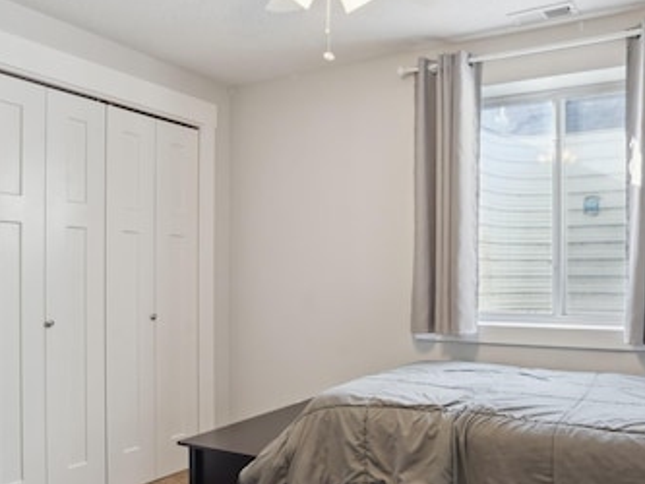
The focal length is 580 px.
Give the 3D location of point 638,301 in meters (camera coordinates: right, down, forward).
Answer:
(1.38, 0.26, 2.35)

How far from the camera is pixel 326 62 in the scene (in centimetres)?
355

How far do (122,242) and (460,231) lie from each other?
183 centimetres

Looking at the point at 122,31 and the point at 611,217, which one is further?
the point at 122,31

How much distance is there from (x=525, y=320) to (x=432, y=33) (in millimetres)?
1561

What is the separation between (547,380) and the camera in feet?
7.30

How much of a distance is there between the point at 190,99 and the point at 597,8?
2371 mm

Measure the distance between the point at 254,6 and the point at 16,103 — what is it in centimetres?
118

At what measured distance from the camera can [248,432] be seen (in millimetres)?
2644

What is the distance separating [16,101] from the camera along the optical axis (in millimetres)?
3025

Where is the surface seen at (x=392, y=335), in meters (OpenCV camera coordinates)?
(0.40, 0.53, 3.25)

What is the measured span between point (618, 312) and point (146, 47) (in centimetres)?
285

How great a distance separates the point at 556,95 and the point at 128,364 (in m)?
2.72

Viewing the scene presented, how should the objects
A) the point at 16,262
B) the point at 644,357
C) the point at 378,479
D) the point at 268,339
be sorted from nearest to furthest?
the point at 378,479 → the point at 644,357 → the point at 16,262 → the point at 268,339

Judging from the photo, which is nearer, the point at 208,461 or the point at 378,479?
the point at 378,479

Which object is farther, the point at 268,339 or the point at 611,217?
the point at 268,339

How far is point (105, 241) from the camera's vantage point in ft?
11.0

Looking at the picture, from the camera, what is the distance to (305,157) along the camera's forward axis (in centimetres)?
369

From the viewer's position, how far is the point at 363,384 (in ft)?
7.34

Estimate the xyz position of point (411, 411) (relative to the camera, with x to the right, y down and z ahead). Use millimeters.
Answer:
(301, 568, 1897)

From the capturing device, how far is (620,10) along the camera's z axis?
256cm

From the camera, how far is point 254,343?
3.87 metres

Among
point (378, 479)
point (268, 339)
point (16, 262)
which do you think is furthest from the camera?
point (268, 339)
